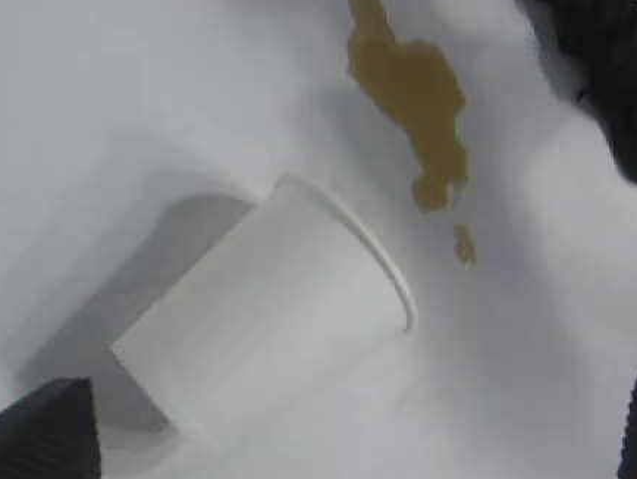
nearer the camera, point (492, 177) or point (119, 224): Point (119, 224).
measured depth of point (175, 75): 28.8 cm.
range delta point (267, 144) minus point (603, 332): -6.4 cm.
